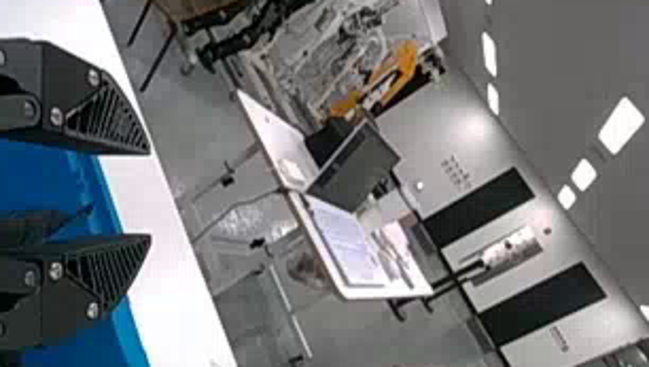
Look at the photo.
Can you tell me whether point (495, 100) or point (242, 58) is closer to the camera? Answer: Point (242, 58)
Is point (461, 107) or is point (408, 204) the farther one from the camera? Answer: Point (461, 107)
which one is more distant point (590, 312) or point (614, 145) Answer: Point (590, 312)
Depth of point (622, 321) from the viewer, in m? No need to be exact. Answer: 7.8 m
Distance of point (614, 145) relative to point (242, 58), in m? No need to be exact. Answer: 3.8 m
